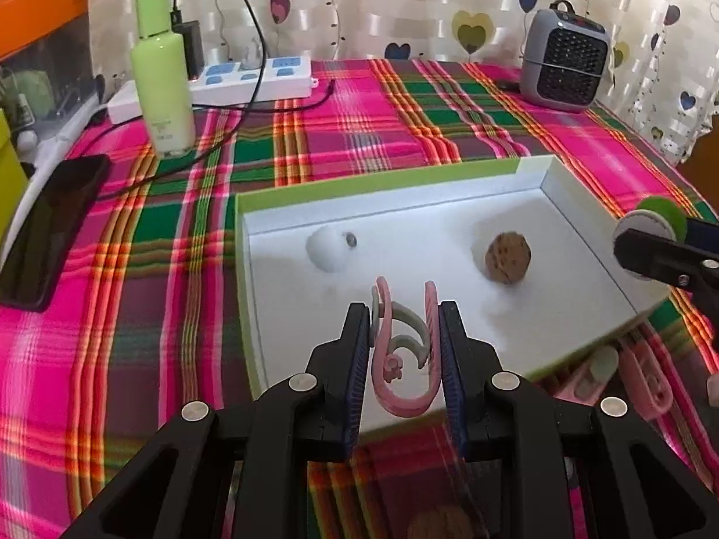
[request] Give me the width of the walnut at x=508, y=258, please.
[reply] For the walnut at x=508, y=258, the width is 2.8 cm.
[request] For my depth test, please say which of the power strip at x=251, y=80 and the white box lid at x=402, y=199 is the farther object.
[reply] Of the power strip at x=251, y=80 and the white box lid at x=402, y=199, the one sitting further away is the power strip.
[request] Which is closer to the camera if you compare the grey heater at x=565, y=63 and the walnut at x=508, y=258?
[reply] Comparing how far the grey heater at x=565, y=63 and the walnut at x=508, y=258 are from the camera, the nearer is the walnut.
